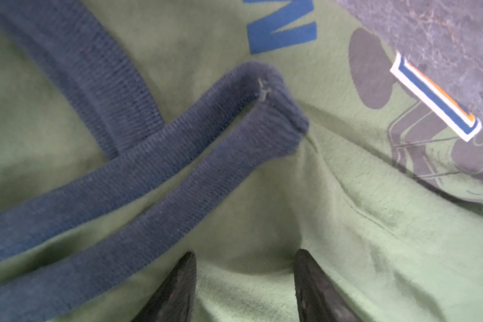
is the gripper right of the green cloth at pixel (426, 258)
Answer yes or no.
no

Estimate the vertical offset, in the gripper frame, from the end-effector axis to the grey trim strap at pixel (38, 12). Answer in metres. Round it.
Go 0.10 metres up.

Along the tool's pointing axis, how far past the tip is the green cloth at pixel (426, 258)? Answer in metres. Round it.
Around 0.01 metres forward.

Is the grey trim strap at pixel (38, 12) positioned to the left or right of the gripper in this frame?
Left, as far as I can tell.

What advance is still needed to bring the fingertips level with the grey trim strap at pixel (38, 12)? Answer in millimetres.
Roughly 21 millimetres.

